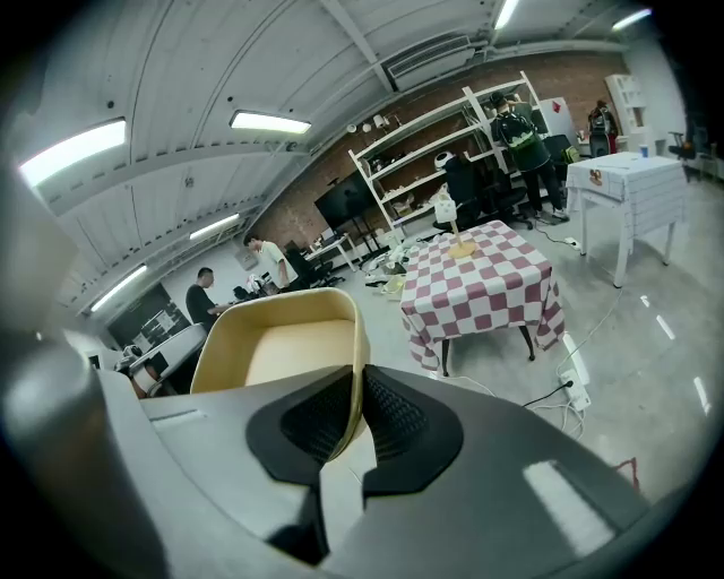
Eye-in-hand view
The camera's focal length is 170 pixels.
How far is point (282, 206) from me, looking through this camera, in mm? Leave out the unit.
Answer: 3943
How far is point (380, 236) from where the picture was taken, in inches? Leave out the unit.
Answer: 140.3
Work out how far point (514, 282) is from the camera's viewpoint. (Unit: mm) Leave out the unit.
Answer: 482
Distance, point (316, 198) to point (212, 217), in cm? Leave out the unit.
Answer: 234.6
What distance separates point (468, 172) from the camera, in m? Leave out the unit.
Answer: 1.660
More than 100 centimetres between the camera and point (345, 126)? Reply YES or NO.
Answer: YES
